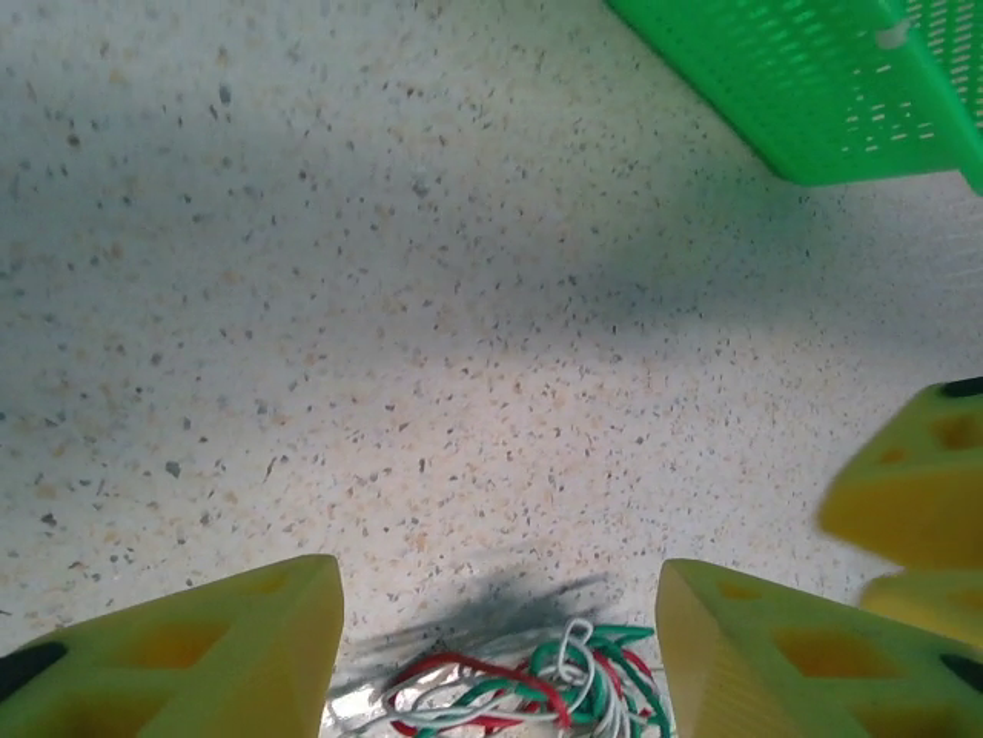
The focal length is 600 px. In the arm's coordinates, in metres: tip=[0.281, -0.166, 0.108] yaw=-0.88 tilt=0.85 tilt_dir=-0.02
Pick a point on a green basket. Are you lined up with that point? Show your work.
Green basket: pixel (848, 91)
Going straight down, the gripper lands at: (302, 523)
Offset right in the picture ≈ 0.192 m
Offset up in the picture ≈ 0.167 m
Picture right, in the arm's axes = (cos(yaw), sin(yaw)) = (cos(-0.88), sin(-0.88)) = (0.637, -0.771)
Picture up, in the arm's axes = (-sin(yaw), cos(yaw)) = (0.771, 0.637)
Move = offset right × picture right + offset up × picture up = 0.192 × (0.637, -0.771) + 0.167 × (0.771, 0.637) = (0.251, -0.042) m
Goal = tip + move = (0.281, -0.166) + (0.251, -0.042) = (0.532, -0.208) m
Length of the move = √(0.251² + (-0.042)²) = 0.254 m
Lined up (within 0.02 m)? 0.254 ≥ 0.02, so no
